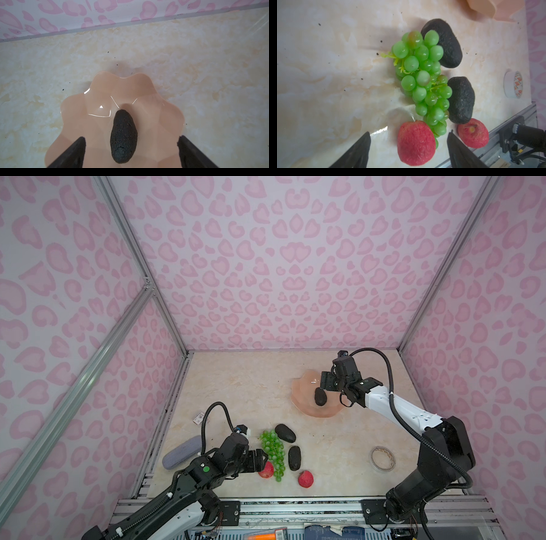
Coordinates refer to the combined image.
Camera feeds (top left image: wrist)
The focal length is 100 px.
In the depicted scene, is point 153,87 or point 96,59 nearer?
point 153,87

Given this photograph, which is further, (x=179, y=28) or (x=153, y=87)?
(x=179, y=28)

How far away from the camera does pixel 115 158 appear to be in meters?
0.187

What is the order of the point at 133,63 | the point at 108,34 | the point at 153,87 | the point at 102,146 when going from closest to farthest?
the point at 153,87 < the point at 102,146 < the point at 133,63 < the point at 108,34

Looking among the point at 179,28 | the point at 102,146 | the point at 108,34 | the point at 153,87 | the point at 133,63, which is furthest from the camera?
the point at 108,34

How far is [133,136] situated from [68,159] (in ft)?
0.468

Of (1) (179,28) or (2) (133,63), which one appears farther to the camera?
(1) (179,28)

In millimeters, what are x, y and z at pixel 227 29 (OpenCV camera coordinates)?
(268, -149, 308)

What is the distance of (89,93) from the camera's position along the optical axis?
233mm

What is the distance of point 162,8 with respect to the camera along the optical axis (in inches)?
13.64

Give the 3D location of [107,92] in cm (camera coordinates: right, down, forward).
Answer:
(-6.5, 2.0, 24.5)

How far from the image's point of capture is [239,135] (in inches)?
8.80

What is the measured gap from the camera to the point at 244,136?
22.2 cm

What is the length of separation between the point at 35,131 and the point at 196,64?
0.460 meters

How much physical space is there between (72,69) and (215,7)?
1.659ft

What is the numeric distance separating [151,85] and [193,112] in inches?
4.77

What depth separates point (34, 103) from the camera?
29.4 centimetres

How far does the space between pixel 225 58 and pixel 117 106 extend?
0.305 metres

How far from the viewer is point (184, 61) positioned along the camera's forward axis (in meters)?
0.289

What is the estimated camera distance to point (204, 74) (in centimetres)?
27.2

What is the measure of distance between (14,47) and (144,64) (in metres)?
0.496

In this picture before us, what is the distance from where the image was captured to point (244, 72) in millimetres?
264

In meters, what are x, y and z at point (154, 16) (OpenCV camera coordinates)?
(0.072, -0.225, 0.370)
